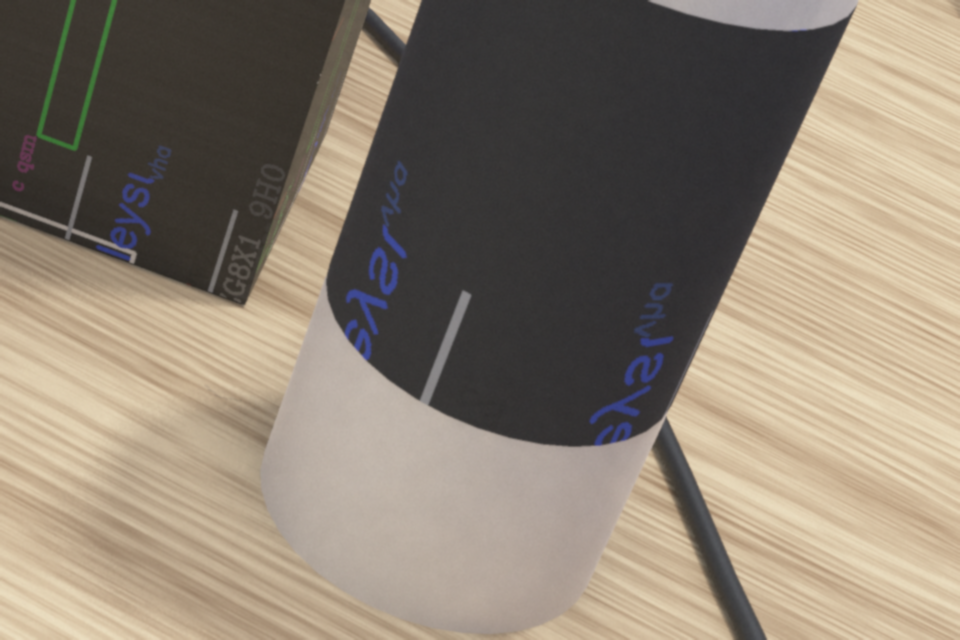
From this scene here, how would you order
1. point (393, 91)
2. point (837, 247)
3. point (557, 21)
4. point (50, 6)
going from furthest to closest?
point (837, 247) > point (50, 6) > point (393, 91) > point (557, 21)

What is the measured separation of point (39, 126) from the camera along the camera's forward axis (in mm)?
417

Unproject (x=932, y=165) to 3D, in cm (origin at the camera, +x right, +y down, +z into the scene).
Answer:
(11.3, -3.9, 57.8)

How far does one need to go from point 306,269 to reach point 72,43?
0.068m

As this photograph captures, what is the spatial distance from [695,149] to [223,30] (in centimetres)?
10.9

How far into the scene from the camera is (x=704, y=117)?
32.4 cm

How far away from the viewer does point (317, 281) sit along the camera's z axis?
0.445 m

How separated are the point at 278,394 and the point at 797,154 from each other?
19.2 centimetres

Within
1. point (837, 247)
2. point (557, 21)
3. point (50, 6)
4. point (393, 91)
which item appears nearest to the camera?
point (557, 21)

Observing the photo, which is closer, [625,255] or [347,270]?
[625,255]

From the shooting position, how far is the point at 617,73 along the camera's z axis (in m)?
0.319

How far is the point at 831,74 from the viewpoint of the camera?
0.604m

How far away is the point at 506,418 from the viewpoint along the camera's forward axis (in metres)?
0.351

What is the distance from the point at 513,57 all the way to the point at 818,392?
17.0 centimetres

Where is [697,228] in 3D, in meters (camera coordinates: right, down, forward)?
(0.032, -0.013, 0.337)

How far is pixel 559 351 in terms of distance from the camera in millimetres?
344

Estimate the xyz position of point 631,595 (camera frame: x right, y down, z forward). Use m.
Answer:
(0.026, 0.047, 0.398)

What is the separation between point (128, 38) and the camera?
40.5cm

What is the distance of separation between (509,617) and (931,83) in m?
0.292

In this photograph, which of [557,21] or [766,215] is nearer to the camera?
[557,21]

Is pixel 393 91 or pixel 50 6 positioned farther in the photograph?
pixel 50 6

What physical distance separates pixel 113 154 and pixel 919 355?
0.601ft

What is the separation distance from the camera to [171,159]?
1.366 feet
